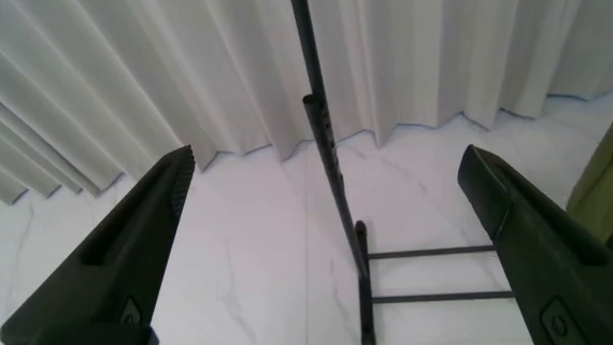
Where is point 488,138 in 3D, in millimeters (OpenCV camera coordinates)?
(687, -130, 1321)

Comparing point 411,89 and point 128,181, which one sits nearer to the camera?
point 411,89

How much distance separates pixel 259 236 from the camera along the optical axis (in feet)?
4.16

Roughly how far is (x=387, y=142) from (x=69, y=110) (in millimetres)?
1237

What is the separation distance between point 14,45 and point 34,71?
0.10m

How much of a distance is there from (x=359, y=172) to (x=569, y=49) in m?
0.81

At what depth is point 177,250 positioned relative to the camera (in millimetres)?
1290

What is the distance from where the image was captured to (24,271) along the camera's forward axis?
139.0 centimetres

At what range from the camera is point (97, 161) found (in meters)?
1.50

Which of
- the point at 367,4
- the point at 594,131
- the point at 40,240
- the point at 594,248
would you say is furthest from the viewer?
the point at 40,240

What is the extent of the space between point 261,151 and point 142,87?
550mm

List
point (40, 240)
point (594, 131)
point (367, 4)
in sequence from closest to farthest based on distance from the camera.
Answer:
point (367, 4)
point (594, 131)
point (40, 240)

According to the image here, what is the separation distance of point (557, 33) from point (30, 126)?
6.101 ft

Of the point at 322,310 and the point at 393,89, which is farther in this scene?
the point at 393,89

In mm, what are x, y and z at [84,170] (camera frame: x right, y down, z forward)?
(-971, -9, 1490)

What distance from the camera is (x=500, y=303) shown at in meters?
0.97

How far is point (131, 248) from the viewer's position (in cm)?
14.7

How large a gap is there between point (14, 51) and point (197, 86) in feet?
1.90

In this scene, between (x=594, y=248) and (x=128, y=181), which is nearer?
(x=594, y=248)

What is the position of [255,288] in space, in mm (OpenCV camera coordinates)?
(-169, 383, 1149)

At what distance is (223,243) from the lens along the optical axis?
128.4cm

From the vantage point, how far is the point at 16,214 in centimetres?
160.7

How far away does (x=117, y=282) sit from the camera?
0.13 meters
